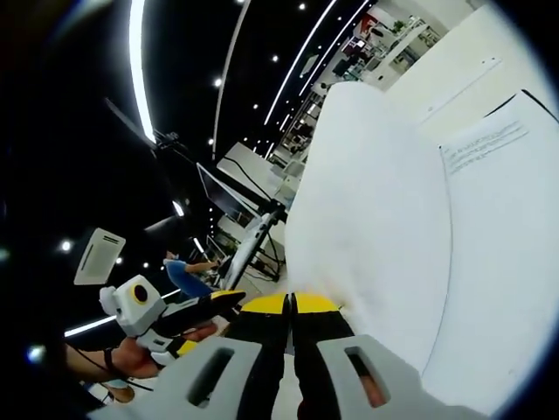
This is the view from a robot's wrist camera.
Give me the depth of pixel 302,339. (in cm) Somewhere near 6.8 centimetres.
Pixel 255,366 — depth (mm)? The camera is 49 millimetres from pixel 255,366.
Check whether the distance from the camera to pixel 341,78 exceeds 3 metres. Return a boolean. true
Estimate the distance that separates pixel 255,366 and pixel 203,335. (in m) approx 0.218 metres
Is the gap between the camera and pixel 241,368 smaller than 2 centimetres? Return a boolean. false
